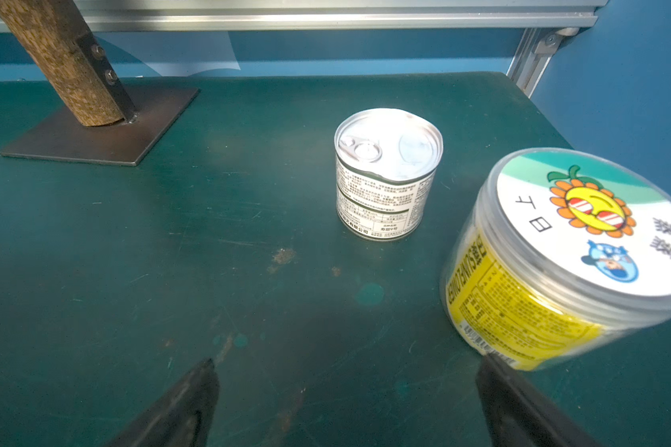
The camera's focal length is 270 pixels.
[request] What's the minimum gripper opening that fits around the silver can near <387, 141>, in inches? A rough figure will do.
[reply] Best guess: 3 inches.
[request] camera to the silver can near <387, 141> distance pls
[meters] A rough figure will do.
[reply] Its depth is about 0.20 meters.
